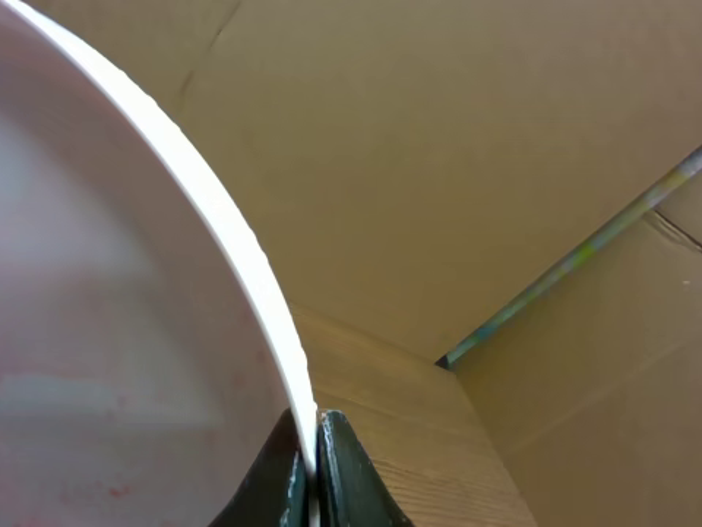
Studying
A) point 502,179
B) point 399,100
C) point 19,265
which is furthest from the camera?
point 502,179

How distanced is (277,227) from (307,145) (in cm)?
11.5

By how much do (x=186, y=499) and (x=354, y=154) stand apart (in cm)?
48.3

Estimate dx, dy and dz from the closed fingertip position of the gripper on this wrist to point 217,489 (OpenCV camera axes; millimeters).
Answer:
(-24, 20, 17)

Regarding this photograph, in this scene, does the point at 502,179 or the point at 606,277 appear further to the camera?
the point at 606,277

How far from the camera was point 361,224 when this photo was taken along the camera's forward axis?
0.629m

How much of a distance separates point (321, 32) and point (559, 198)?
421mm

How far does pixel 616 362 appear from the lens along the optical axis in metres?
0.720

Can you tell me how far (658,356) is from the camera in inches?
27.09

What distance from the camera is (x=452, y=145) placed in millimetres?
591

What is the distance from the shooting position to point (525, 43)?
1.757 feet

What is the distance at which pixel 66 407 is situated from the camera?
0.409 ft

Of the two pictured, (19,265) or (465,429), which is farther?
(465,429)

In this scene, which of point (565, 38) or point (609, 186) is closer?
point (565, 38)

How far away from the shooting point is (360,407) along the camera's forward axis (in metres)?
0.604

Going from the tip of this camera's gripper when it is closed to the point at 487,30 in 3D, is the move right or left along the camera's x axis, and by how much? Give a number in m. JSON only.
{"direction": "right", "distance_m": 0.152}

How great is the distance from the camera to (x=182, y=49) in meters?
0.439

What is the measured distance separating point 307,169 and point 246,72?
0.130 meters

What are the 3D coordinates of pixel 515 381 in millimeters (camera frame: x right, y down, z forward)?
(271, 196, 811)

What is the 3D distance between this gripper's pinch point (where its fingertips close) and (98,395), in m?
0.063

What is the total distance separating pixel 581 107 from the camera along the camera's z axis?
61.0cm

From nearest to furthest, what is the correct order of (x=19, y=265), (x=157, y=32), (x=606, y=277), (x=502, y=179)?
(x=19, y=265)
(x=157, y=32)
(x=502, y=179)
(x=606, y=277)

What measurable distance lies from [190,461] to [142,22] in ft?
1.423

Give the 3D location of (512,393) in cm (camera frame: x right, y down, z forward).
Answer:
(26.6, 21.4, 80.9)

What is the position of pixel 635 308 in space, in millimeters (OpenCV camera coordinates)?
(414, 65, 725)

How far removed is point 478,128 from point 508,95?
47 millimetres

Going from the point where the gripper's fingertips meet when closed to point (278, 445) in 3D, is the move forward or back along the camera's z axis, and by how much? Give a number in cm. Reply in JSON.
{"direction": "back", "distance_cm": 2.0}
